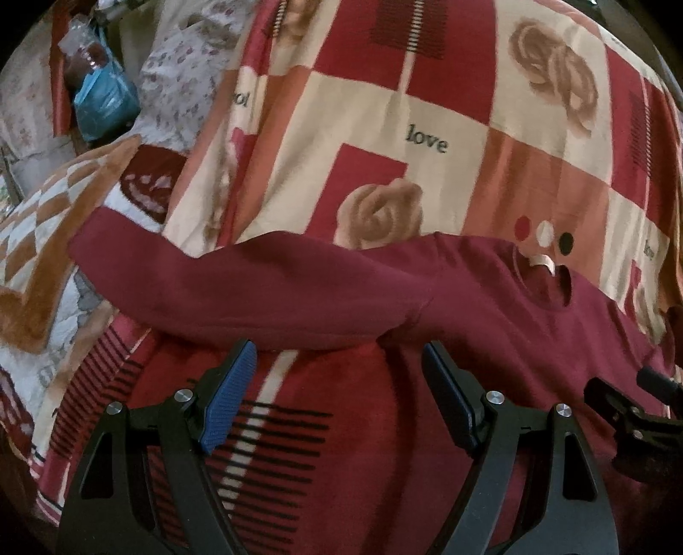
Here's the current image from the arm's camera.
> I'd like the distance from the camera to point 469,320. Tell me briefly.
Maybe 17.2 centimeters.
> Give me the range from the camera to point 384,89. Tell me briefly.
28.1 centimeters or so.
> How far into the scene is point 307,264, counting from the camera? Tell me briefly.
23.0 centimeters.
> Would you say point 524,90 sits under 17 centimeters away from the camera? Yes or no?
no
